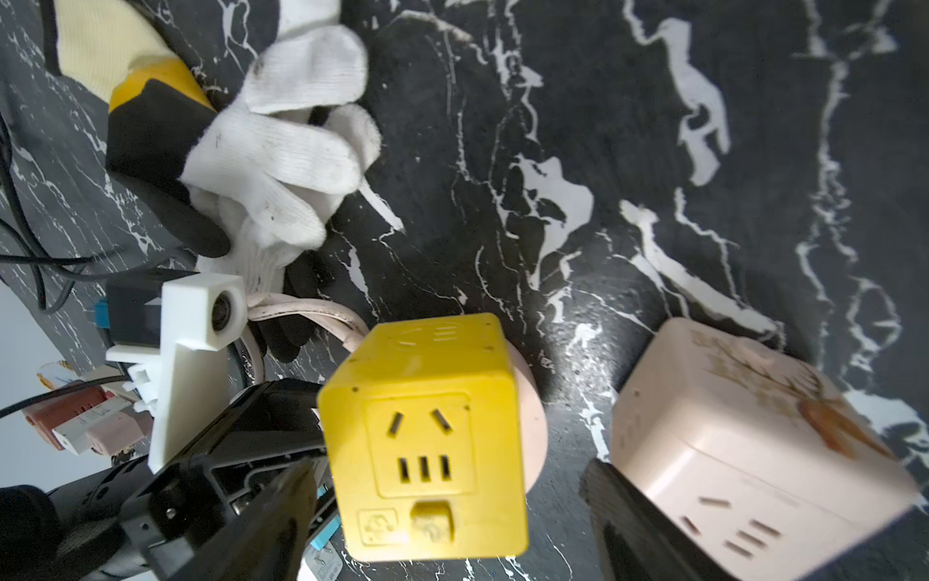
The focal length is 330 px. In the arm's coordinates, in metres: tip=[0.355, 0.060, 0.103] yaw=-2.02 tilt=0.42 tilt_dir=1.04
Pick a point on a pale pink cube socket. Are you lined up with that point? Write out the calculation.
Pale pink cube socket: pixel (743, 436)
Going straight down, the gripper lands at: (456, 474)
Offset right in the image ≈ 0.072 m
Offset up in the image ≈ 0.016 m
Image right, in the arm's axes = (cos(yaw), sin(yaw)) = (cos(-2.02), sin(-2.02)) = (-0.434, -0.901)
Image up, in the arm's axes = (-sin(yaw), cos(yaw)) = (0.901, -0.434)
Move = offset right × image right + offset up × image up = 0.072 × (-0.434, -0.901) + 0.016 × (0.901, -0.434) = (-0.017, -0.072) m
Target = tip + move = (0.355, 0.060) + (-0.017, -0.072) = (0.338, -0.012) m
Length of the move = √((-0.017)² + (-0.072)²) = 0.074 m
Lined up (within 0.02 m)? 0.074 ≥ 0.02, so no
